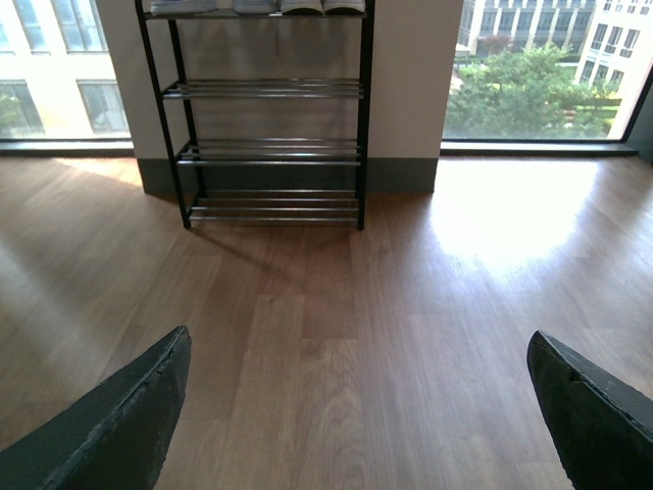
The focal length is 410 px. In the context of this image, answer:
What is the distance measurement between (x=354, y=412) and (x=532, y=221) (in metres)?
0.834

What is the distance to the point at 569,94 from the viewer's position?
1442mm

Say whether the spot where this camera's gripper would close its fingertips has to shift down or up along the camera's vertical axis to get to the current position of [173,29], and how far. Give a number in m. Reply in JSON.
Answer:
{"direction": "up", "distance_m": 0.577}

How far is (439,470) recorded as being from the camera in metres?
0.578

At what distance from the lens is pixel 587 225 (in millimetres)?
1156

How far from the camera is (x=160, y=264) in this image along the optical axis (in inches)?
38.82

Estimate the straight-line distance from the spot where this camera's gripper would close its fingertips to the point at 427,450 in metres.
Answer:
0.590

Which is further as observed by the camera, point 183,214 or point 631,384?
point 183,214

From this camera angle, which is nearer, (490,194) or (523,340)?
(523,340)

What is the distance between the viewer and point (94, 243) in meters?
1.063

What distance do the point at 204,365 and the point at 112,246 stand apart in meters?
0.510

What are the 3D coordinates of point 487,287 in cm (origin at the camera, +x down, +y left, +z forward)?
(8.5, -36.4, 91.9)

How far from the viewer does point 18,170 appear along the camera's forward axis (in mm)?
1463

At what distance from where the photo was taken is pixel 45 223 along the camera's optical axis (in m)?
1.154

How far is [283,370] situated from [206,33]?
2.792 feet

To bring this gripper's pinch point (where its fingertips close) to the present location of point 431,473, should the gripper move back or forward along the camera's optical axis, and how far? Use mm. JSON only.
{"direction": "forward", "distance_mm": 473}

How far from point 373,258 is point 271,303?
0.292m

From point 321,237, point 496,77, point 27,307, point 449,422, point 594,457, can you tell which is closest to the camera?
point 594,457

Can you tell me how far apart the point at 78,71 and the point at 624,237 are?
179.2cm

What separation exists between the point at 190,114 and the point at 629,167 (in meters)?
1.553

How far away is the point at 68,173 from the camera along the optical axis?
144.9 centimetres

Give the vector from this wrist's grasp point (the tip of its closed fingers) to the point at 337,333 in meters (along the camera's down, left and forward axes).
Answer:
(0.141, -0.013, 0.699)

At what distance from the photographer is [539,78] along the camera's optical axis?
141.7cm

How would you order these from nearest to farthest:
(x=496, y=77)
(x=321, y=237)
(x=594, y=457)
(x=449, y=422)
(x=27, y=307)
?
1. (x=594, y=457)
2. (x=449, y=422)
3. (x=27, y=307)
4. (x=321, y=237)
5. (x=496, y=77)

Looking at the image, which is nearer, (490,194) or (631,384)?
(631,384)

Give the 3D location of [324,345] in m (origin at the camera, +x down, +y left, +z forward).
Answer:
(0.181, 0.003, 0.771)

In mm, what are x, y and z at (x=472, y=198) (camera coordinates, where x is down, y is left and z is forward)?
(-164, -467, 1297)
